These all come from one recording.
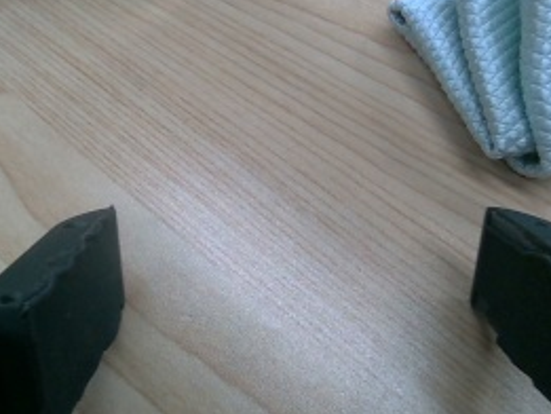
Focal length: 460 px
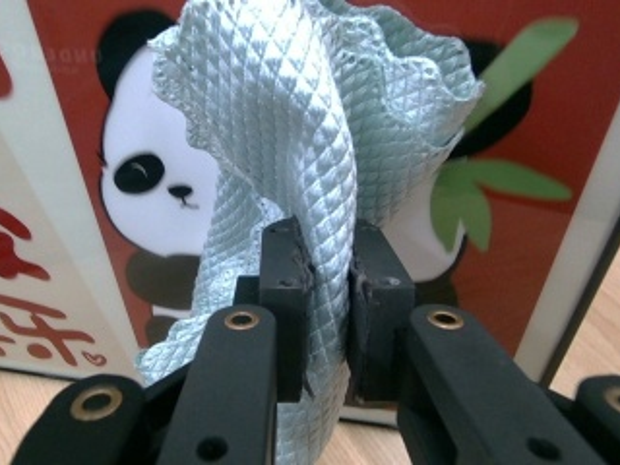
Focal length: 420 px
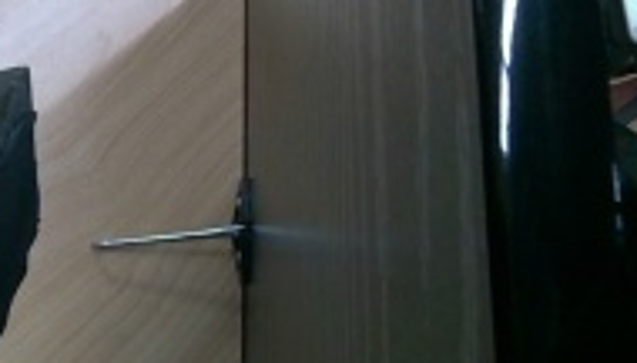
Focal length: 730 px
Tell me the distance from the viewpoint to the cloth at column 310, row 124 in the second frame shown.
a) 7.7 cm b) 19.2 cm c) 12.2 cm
a) 7.7 cm

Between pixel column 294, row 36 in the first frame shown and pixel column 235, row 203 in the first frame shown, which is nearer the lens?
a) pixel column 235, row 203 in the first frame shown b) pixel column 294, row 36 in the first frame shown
a) pixel column 235, row 203 in the first frame shown

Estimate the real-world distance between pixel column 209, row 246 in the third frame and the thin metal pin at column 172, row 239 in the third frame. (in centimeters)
1.9 cm

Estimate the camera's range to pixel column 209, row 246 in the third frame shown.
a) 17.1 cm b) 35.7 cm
b) 35.7 cm

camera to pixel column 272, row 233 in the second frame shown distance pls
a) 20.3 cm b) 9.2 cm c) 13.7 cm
b) 9.2 cm

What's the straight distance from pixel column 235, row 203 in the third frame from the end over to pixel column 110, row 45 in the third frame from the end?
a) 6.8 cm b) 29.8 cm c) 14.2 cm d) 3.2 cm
a) 6.8 cm

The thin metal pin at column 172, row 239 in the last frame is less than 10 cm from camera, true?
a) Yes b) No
b) No

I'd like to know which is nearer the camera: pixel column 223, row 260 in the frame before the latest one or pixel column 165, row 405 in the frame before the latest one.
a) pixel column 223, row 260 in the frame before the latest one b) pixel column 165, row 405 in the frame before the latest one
b) pixel column 165, row 405 in the frame before the latest one

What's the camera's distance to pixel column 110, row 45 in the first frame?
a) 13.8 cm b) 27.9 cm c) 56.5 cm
a) 13.8 cm

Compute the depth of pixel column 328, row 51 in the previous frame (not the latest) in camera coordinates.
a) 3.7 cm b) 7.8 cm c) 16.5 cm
b) 7.8 cm

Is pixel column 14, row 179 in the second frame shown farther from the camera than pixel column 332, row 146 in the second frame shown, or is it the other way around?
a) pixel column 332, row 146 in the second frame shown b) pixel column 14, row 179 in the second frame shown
b) pixel column 14, row 179 in the second frame shown

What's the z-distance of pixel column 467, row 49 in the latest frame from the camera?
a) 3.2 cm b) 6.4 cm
b) 6.4 cm

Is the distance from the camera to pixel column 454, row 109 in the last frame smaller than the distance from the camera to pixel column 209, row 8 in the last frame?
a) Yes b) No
a) Yes

